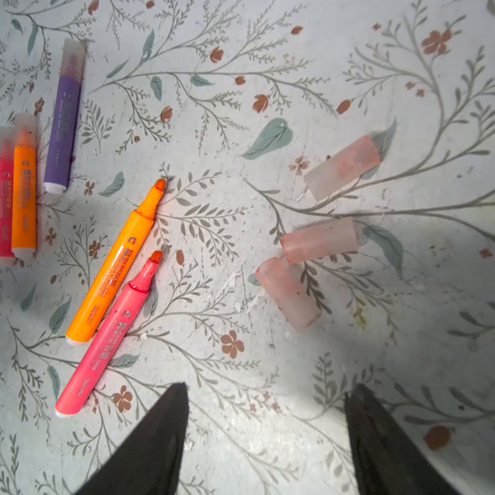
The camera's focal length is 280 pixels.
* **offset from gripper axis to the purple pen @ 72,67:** 17.7 cm to the left, 10.8 cm up
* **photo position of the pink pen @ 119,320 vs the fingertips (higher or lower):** higher
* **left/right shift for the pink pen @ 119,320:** 9.7 cm to the left
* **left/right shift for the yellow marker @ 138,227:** 8.9 cm to the left
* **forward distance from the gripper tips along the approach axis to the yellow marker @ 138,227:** 10.5 cm
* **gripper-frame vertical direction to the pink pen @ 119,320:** down
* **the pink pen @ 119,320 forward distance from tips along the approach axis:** 7.3 cm
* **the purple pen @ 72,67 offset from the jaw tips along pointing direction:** 21.9 cm
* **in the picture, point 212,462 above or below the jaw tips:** below
